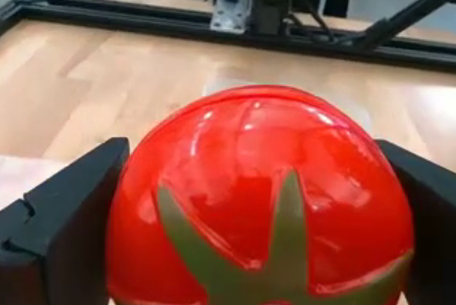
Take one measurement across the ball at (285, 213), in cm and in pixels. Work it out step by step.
True size ≈ 4.9 cm
Endpoints: (109, 213), (411, 213)
Size in the image = 411 - 109 = 302 px
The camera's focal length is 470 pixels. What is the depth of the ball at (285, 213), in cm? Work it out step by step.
Depth = focal length × true size / size in the image = 470 × 4.9 / 302 = 7.6 cm
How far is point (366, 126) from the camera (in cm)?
52.2
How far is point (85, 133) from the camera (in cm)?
46.1
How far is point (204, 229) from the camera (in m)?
0.067
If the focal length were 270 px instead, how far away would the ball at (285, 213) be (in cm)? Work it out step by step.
Depth = focal length × true size / size in the image = 270 × 4.9 / 302 = 4.4 cm
